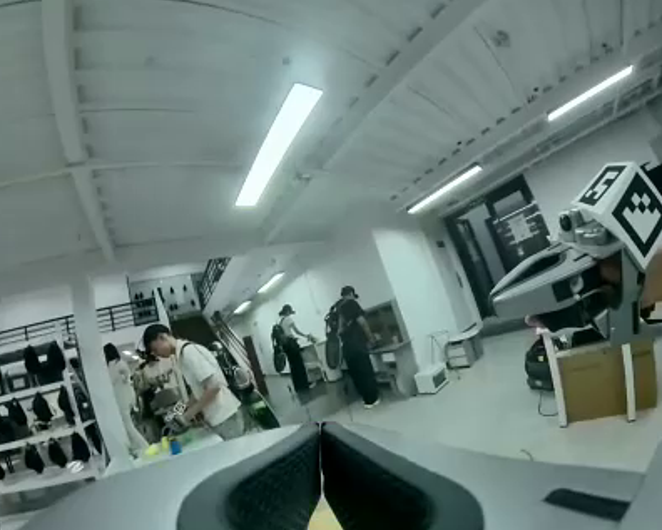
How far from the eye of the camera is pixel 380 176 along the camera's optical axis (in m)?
3.343

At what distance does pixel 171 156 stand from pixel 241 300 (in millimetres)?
3496

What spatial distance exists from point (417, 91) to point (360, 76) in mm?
621

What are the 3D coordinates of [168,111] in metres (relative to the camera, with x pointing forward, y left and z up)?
(1.399, 1.046, 1.064)

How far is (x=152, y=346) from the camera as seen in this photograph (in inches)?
54.49

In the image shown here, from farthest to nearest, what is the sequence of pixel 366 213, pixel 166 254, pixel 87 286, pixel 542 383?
1. pixel 366 213
2. pixel 166 254
3. pixel 87 286
4. pixel 542 383

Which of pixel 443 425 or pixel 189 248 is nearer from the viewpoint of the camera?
pixel 443 425

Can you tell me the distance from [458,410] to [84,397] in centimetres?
381.1

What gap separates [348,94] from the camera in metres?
1.873

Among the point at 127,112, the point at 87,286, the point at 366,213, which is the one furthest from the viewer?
the point at 366,213

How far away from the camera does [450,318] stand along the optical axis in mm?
4115

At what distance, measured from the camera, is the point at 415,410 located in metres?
2.507

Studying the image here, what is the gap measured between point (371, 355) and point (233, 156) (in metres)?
3.023

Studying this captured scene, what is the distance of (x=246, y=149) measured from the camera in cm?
206.1

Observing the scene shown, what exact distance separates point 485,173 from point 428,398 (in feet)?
12.213

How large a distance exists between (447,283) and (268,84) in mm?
4267

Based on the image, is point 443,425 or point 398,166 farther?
point 398,166

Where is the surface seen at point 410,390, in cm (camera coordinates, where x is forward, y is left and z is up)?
(302.5, -107.9, -162.9)

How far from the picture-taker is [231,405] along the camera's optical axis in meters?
1.484

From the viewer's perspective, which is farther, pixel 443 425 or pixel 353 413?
pixel 353 413

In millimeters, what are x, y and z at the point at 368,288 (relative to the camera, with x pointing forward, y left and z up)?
(3785, -568, -345)

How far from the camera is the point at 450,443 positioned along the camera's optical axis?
5.409 feet

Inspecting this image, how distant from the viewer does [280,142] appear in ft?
5.228
